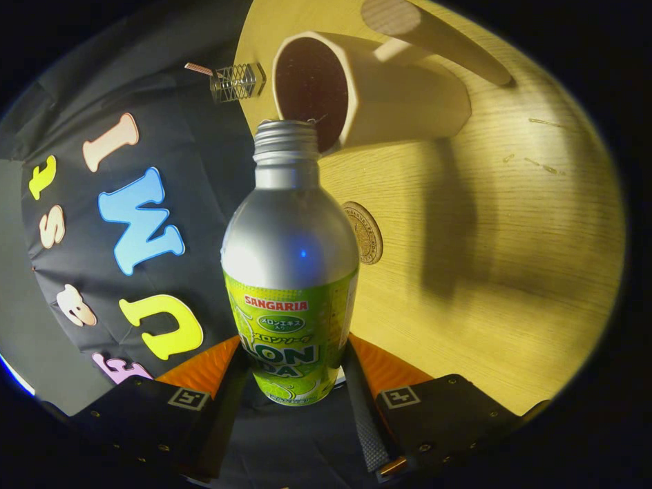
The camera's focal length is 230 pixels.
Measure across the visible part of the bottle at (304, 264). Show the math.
Actual size ≈ 5.8 cm
Edges: (221, 253), (357, 272)
Size in the image = √((357 - 221)² + (272 - 253)²) = 137 px
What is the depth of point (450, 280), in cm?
19.4
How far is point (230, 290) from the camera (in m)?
0.097
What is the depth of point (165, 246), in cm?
67.4
